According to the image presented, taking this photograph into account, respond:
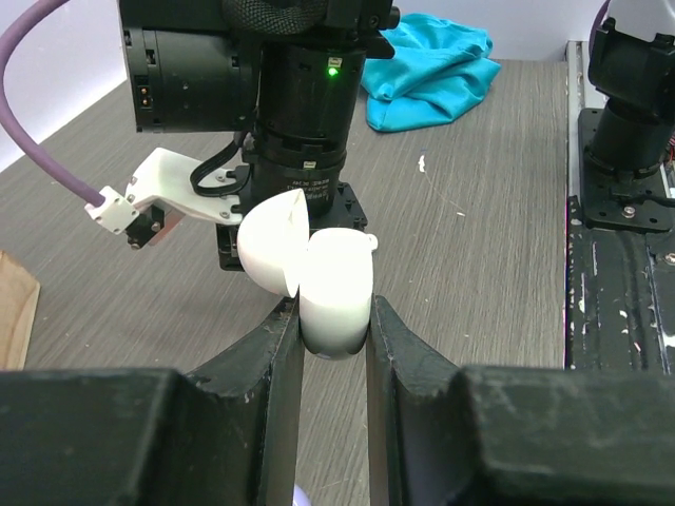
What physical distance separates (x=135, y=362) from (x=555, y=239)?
37.9 centimetres

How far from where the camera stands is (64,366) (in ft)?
1.120

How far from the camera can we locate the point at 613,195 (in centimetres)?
38.2

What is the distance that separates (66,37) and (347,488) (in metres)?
0.756

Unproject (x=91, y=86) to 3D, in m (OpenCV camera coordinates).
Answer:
(-0.416, -0.283, 0.691)

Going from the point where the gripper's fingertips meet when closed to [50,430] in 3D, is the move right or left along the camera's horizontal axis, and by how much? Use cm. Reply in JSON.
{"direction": "left", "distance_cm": 2.0}

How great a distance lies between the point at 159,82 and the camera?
17.8 centimetres

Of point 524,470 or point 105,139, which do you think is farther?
point 105,139

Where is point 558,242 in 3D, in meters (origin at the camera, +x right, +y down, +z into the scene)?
(0.199, -0.010, 0.370)

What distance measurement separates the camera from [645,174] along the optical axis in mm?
396

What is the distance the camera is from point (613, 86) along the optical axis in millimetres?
354

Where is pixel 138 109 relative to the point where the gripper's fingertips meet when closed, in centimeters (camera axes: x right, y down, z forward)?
(-8.6, -8.1, 3.2)

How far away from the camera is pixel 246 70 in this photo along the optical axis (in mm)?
189

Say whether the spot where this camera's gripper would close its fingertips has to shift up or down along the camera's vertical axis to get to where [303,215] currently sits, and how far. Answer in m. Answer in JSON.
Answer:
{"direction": "up", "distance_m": 0.029}

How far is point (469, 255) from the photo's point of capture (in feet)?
1.222

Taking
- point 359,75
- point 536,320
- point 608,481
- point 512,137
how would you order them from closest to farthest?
1. point 608,481
2. point 359,75
3. point 536,320
4. point 512,137

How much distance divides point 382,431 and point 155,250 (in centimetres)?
39.2

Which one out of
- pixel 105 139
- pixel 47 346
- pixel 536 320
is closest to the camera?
pixel 536 320

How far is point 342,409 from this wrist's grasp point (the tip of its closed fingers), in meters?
0.170

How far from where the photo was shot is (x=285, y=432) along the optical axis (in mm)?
96

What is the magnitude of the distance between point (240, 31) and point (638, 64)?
324 millimetres

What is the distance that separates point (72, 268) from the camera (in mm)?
418

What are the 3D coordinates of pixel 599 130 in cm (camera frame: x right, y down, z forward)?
(26.0, -12.3, 40.5)

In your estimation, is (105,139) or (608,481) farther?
(105,139)

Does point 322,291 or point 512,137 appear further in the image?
point 512,137

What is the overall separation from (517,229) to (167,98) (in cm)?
32.1
